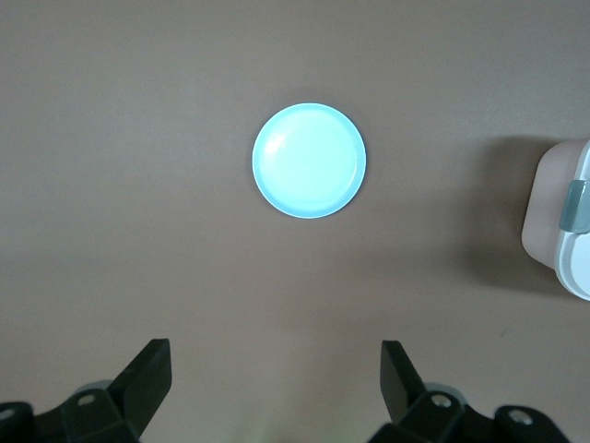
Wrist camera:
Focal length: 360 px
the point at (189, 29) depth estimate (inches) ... 22.7
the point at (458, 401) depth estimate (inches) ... 4.1
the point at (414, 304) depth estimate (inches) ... 24.9
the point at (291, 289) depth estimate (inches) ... 25.2
